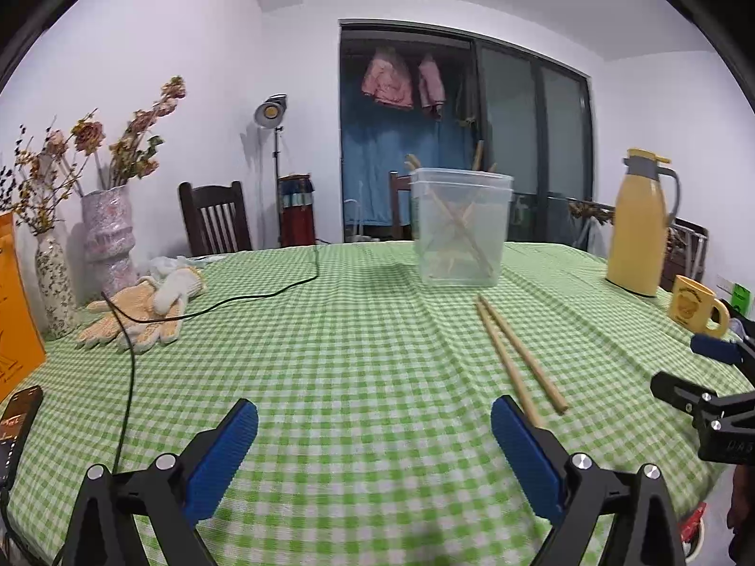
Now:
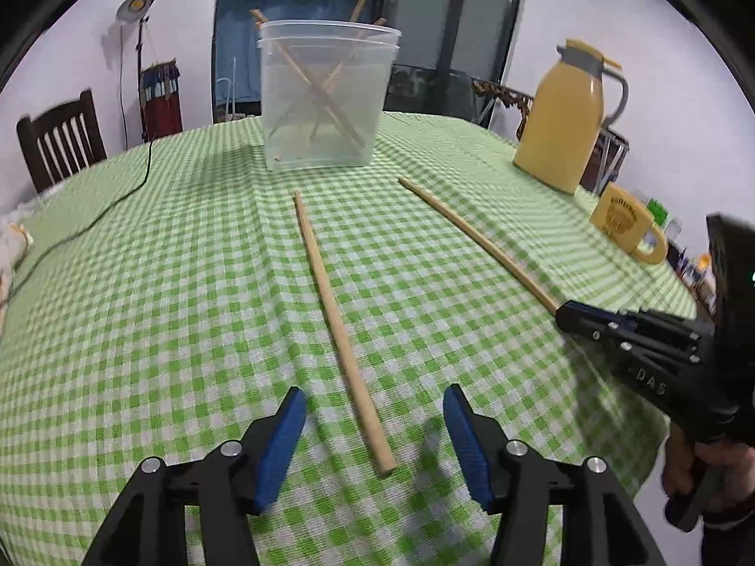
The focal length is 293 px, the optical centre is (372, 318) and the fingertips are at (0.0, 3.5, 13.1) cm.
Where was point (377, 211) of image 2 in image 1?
[508, 318]
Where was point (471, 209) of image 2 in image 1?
[573, 316]
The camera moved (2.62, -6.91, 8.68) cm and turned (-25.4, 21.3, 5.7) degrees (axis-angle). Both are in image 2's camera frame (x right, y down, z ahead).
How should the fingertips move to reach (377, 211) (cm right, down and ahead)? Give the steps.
Same point in image 1: (508, 318)
Lens distortion: too large to triangulate
Depth ≈ 23.9 cm
Right of the camera ≈ 0.4 cm
Down from the camera ≈ -9.2 cm
Offset = (right, down, depth) − fingertips = (0.4, -9.2, 23.9) − (0.0, 3.5, 13.1) = (0.4, -12.7, 10.8) cm
If I closed now, would that point be between the fingertips? no
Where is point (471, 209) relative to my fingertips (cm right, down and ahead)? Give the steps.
Same point in image 1: (573, 316)
Lens distortion: too large to triangulate
Depth ≈ 25.7 cm
Right of the camera ≈ 9.6 cm
Down from the camera ≈ -10.6 cm
Offset = (right, down, depth) − fingertips = (9.6, -10.6, 25.7) − (0.0, 3.5, 13.1) = (9.6, -14.1, 12.6) cm
If I closed now, would that point be between the fingertips? no
